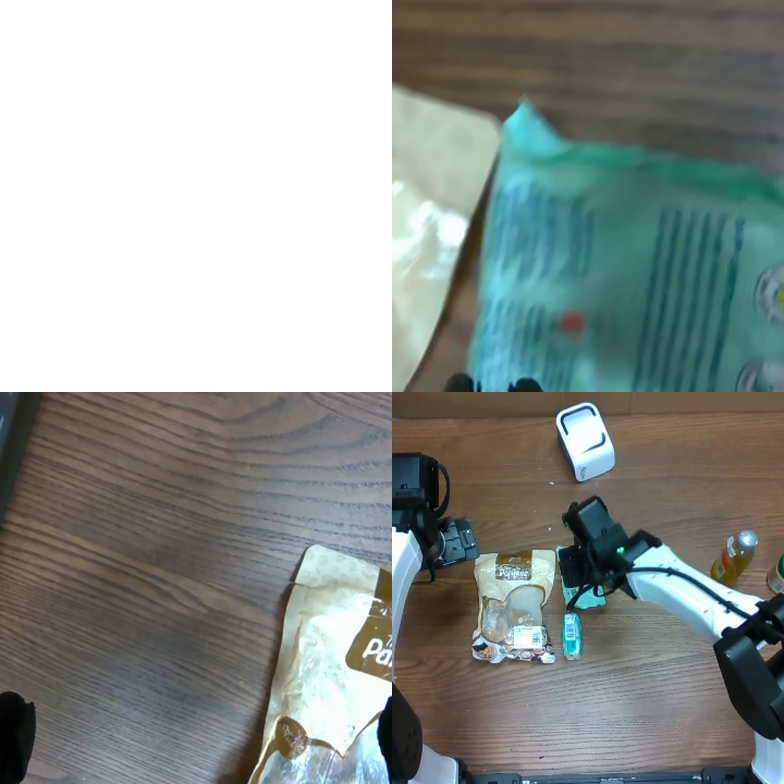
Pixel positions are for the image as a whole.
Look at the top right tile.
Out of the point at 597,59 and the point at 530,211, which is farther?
the point at 597,59

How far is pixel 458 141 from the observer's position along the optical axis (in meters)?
0.146

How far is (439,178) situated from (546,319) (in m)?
0.048

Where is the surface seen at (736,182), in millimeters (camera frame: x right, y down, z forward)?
(31, -3, 120)

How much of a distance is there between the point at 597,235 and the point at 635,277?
0.012m

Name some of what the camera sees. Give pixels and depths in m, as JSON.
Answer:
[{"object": "green packet", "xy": [650, 324], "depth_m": 0.120}]

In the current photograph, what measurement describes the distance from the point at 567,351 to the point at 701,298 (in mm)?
33

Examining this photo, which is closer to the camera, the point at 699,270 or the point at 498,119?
the point at 699,270

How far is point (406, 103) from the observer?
0.487 feet

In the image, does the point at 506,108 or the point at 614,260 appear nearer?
the point at 614,260

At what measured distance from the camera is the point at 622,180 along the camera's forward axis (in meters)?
0.121

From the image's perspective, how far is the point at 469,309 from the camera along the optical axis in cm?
15.5

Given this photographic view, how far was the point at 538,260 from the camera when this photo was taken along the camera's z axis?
0.416 ft

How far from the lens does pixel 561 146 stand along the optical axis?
128mm

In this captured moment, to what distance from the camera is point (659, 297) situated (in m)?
0.119

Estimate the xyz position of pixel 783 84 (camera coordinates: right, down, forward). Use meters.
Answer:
(0.049, -0.028, 0.147)

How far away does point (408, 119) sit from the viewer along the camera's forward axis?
147mm
